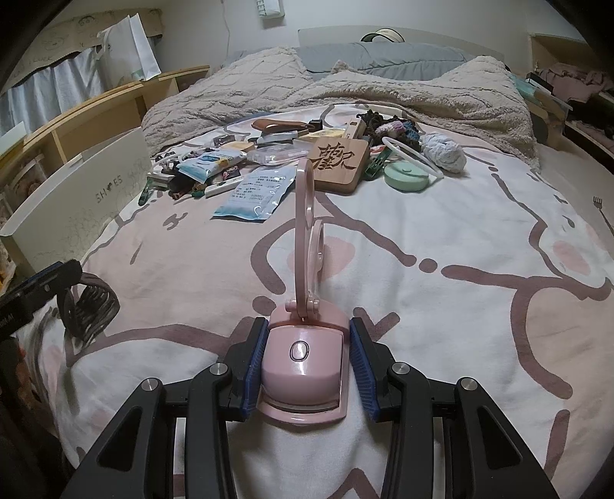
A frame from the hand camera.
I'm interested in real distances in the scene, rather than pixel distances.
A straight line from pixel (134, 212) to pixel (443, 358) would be 40.0 centimeters long.
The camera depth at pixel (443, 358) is 9.6 centimeters.
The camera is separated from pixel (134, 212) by 28.2 centimeters.
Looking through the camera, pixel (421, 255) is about 15.1 centimeters away.
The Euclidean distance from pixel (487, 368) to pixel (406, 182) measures 18.4 centimeters.
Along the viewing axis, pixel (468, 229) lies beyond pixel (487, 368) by 7.6 centimeters.
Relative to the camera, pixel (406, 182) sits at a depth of 21.1 centimeters.
